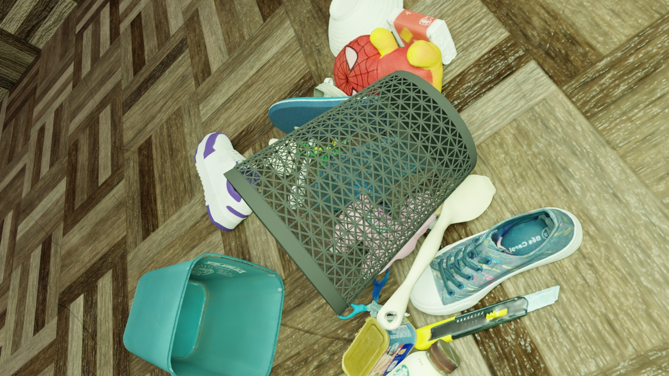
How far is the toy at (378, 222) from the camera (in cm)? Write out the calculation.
Opposite edges: (334, 228), (428, 228)
Real size across the line of sight ≈ 13.7 cm
Size in the image = 428 - 334 = 94 px
Focal length ≈ 480 px
Distance = focal length * real size / size in the image = 480 * 13.7 / 94 = 70.0 cm
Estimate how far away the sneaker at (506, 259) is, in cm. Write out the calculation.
Opposite edges: (411, 302), (576, 217)
Real size across the line of sight ≈ 23.5 cm
Size in the image = sqrt((576 - 411)^2 + (302 - 217)^2) = 186 px
Distance = focal length * real size / size in the image = 480 * 23.5 / 186 = 60.6 cm
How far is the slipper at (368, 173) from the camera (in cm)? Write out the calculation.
Opposite edges: (317, 173), (424, 172)
Real size across the line of sight ≈ 16.4 cm
Size in the image = sqrt((424 - 317)^2 + (173 - 172)^2) = 107 px
Distance = focal length * real size / size in the image = 480 * 16.4 / 107 = 73.6 cm
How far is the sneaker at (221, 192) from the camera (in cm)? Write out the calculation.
Opposite edges: (210, 133), (234, 228)
Real size across the line of sight ≈ 20.5 cm
Size in the image = sqrt((234 - 210)^2 + (228 - 133)^2) = 98 px
Distance = focal length * real size / size in the image = 480 * 20.5 / 98 = 100.4 cm
